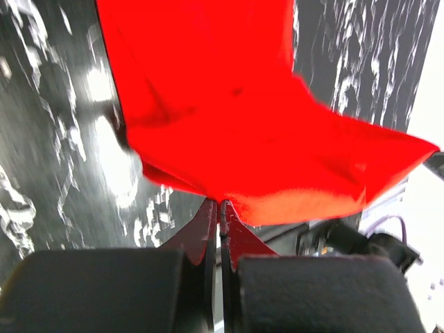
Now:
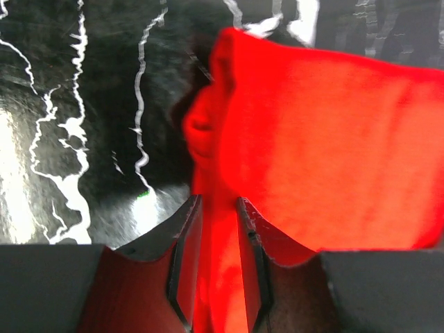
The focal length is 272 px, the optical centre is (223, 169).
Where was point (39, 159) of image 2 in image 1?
out of view
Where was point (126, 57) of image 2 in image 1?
out of view
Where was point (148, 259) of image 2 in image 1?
on the gripper
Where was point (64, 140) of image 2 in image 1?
out of view
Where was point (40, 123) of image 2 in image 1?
out of view
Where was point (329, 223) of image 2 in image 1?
out of view
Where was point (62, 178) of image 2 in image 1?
out of view
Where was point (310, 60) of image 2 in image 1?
out of view
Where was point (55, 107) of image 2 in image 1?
out of view
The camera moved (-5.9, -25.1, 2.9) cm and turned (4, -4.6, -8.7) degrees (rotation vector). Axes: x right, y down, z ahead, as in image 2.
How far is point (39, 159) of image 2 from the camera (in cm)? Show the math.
In image 1: out of view, so can't triangulate
Depth: about 12.4 cm
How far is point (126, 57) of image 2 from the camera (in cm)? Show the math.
In image 1: out of view, so can't triangulate
Depth: about 12.5 cm
